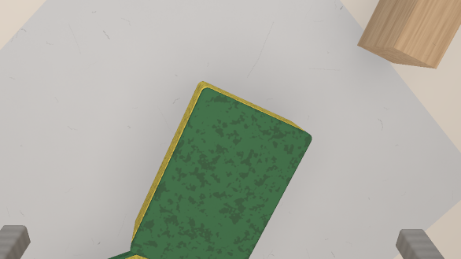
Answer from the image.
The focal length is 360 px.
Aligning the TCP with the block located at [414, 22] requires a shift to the right.
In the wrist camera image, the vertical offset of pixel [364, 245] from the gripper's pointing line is 11 cm down.
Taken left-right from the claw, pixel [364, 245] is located 10 cm to the right.
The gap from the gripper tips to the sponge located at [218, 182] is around 9 cm.
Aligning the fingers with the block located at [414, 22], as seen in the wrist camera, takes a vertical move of 4 cm up.
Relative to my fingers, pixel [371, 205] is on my right.
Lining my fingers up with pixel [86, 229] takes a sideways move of 8 cm to the left.
